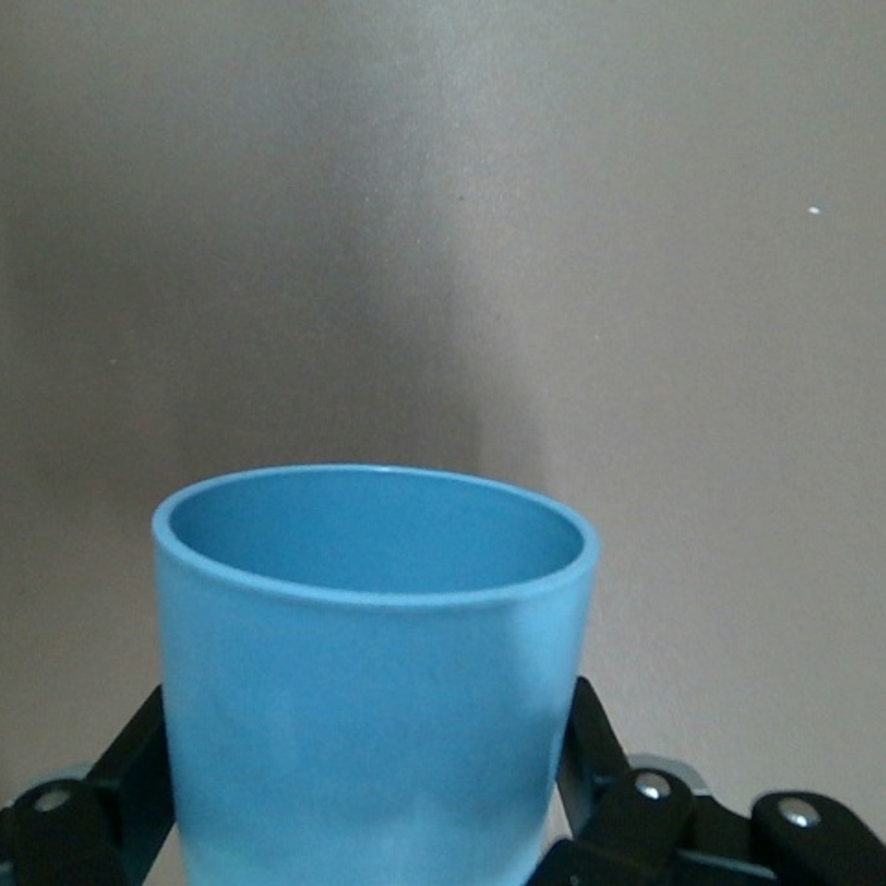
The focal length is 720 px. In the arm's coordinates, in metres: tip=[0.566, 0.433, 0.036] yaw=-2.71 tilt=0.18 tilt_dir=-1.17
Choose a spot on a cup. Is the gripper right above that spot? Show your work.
Cup: pixel (375, 646)
Going straight down, the gripper lands at: (374, 705)
Offset right in the image ≈ 0.004 m
Offset up in the image ≈ 0.027 m
Image right, in the arm's axes = (cos(yaw), sin(yaw)) = (cos(-2.71), sin(-2.71)) = (-0.908, -0.418)
Image up, in the arm's axes = (-sin(yaw), cos(yaw)) = (0.418, -0.908)
Move = offset right · image right + offset up · image up = 0.004 · (-0.908, -0.418) + 0.027 · (0.418, -0.908) = (0.008, -0.026) m
Target = tip + move = (0.566, 0.433) + (0.008, -0.026) = (0.574, 0.407) m
Length of the move = √(0.008² + (-0.026)²) = 0.027 m
Lined up (within 0.02 m)? 0.027 ≥ 0.02, so no
